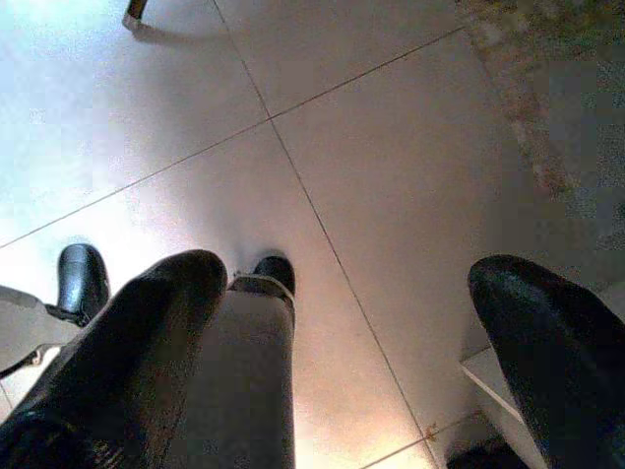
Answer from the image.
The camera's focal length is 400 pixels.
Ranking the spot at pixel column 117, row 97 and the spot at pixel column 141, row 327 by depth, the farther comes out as the spot at pixel column 117, row 97.
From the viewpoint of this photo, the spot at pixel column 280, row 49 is 596 mm away.
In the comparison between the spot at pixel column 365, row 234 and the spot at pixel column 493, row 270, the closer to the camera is the spot at pixel column 493, row 270.
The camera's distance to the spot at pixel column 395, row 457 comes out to 636 mm.
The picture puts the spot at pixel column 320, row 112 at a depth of 601 mm.
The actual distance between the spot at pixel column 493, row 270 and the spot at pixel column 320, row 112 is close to 547 mm.
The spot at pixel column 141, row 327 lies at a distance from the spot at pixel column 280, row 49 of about 608 mm.
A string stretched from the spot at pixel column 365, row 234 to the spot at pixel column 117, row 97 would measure 432 mm.
